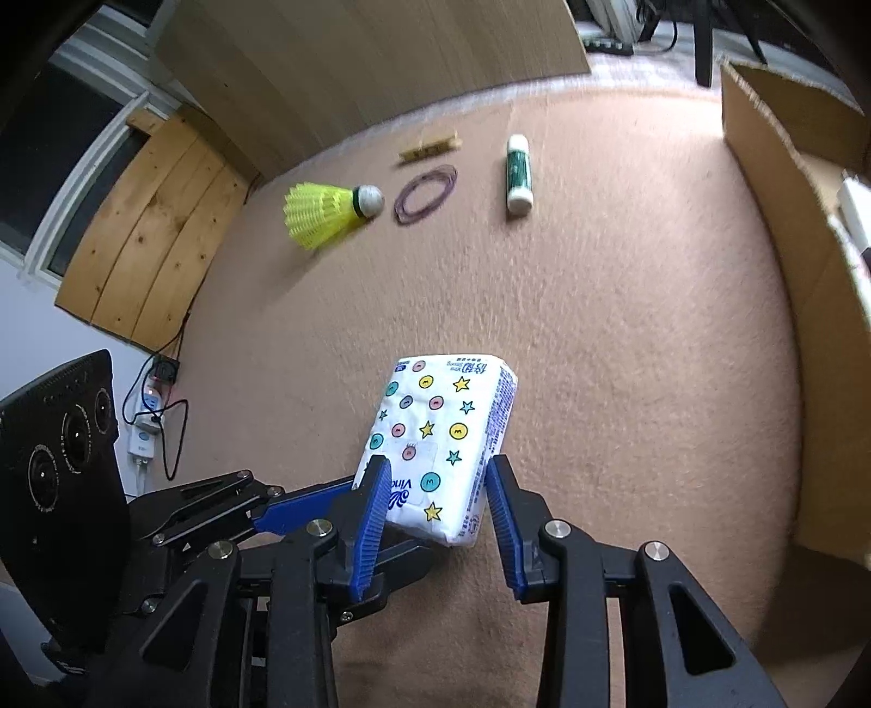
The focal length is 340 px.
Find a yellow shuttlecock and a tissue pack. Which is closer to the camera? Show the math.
Yellow shuttlecock: at (326, 209), depth ~ 24.0 cm
Tissue pack: at (441, 435), depth ~ 12.1 cm
Compare the depths: 12.1 < 24.0
Closer to the camera: tissue pack
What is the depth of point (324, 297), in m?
0.25
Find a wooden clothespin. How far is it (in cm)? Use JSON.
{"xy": [429, 146], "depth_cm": 24.1}
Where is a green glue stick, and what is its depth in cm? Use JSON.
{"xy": [517, 174], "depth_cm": 17.4}
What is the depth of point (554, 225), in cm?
16.8
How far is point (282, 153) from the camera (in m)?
0.42
